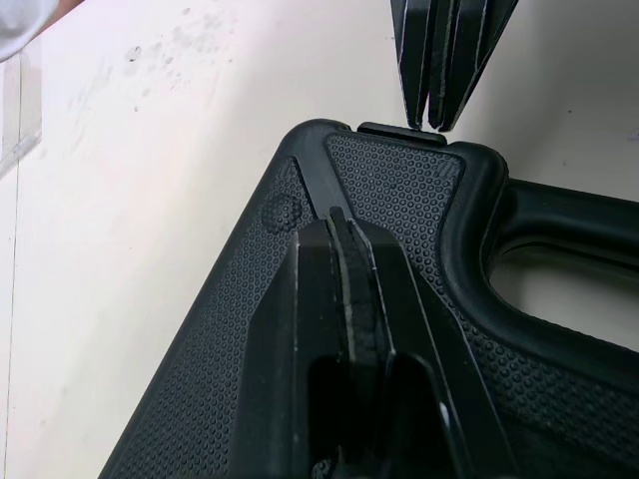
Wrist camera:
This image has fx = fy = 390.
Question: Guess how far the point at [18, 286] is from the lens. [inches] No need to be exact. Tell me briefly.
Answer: The camera is separated from the point at [18, 286] by 11 in.

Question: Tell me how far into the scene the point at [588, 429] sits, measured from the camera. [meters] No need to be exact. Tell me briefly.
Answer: The range from the camera to the point at [588, 429] is 0.07 m.

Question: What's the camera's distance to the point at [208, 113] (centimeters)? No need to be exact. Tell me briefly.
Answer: Relative to the camera, the point at [208, 113] sits at a depth of 25 cm.

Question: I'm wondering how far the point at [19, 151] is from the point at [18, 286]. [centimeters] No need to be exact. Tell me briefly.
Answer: Going straight from the point at [18, 286] to the point at [19, 151] covers 15 cm.

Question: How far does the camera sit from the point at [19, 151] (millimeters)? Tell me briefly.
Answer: The point at [19, 151] appears at a camera distance of 358 mm.

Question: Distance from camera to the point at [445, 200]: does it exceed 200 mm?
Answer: No.

